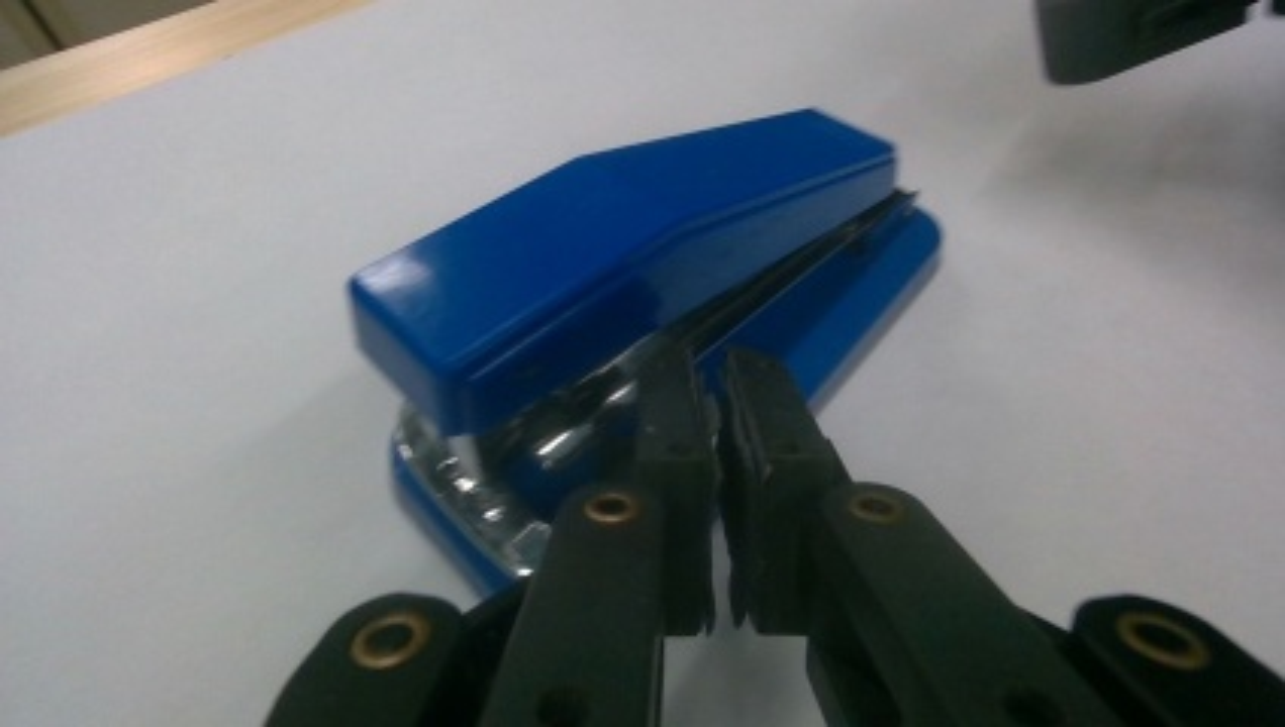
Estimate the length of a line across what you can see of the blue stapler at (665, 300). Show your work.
Physical span ≈ 11.6 cm
Endpoints: (392, 449), (893, 178)
Span in pixels = √((893 − 392)² + (449 − 178)²) = 570 px
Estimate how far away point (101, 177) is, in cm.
18.5
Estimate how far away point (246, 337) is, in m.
0.15
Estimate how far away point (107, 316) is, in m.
0.15
